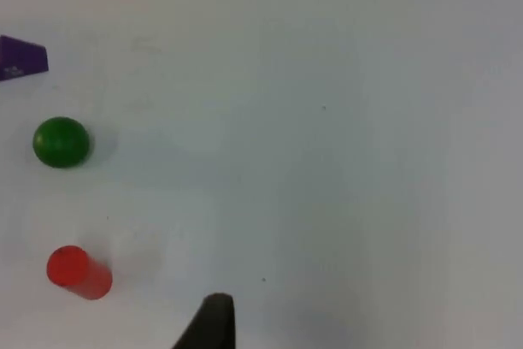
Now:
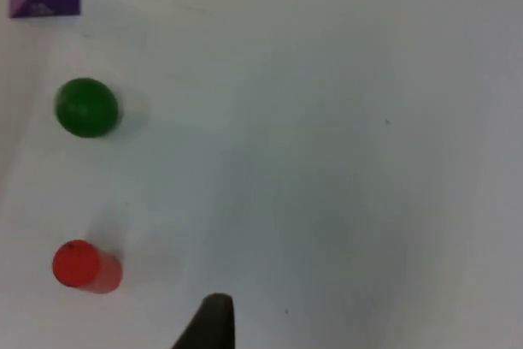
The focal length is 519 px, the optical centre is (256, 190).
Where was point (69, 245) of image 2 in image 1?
[60, 250]
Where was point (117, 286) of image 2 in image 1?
[109, 291]
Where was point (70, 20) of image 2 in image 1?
[39, 77]
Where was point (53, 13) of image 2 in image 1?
[23, 72]
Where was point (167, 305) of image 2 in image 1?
[156, 301]
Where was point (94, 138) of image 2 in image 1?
[72, 169]
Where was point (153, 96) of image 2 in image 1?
[119, 126]
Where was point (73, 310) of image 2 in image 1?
[73, 319]
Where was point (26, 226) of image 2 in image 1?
[22, 254]
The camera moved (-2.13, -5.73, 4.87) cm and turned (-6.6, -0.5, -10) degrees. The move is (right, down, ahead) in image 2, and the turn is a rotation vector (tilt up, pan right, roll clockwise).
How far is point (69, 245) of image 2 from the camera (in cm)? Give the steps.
Same point in image 1: (60, 250)
Lens distortion: small
Corrected for the turn = (60, 250) rotated by (6.6, 0.5, 10) degrees = (63, 156)
Shift in y = 156 − 245 = -89 px
Pixels from centre = 156 − 190 = -34 px
Depth = (focal length × move down − pixels from centre × move ahead) / shift = (519 × (-5.73) − (-34) × 4.87) / (-89) = (-2973.87 − (-165.58)) / (-89) = -2808.29 / (-89) = 31.6 cm
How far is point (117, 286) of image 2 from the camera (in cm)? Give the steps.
Same point in image 1: (109, 291)
Lens distortion: small
Corrected for the turn = (109, 291) rotated by (6.6, 0.5, 10) degrees = (106, 204)
Shift in y = 204 − 286 = -82 px
Pixels from centre = 204 − 190 = 14 px
Depth = (focal length × move down − pixels from centre × move ahead) / shift = (519 × (-5.73) − 14 × 4.87) / (-82) = (-2973.87 − 68.18) / (-82) = -3042.05 / (-82) = 37.1 cm
